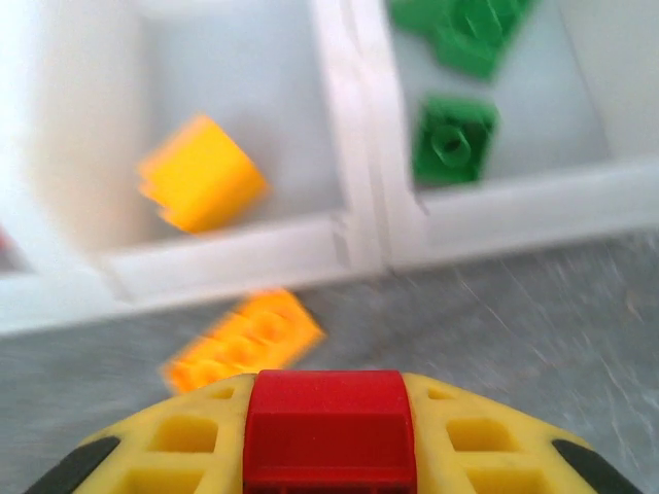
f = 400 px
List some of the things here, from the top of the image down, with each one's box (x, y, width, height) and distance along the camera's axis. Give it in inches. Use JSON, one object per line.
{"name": "white plastic bin", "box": [353, 0, 306, 267], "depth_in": 7.2}
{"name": "green toy brick", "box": [390, 0, 149, 79], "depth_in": 7.2}
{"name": "white plastic bin", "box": [13, 0, 370, 307], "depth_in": 7.3}
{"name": "white plastic bin", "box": [0, 0, 113, 333], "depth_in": 6.0}
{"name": "green toy brick", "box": [413, 97, 85, 88], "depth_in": 6.7}
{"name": "orange toy brick", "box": [140, 115, 129, 119], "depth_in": 6.6}
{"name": "orange toy brick", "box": [163, 290, 161, 103], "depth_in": 6.8}

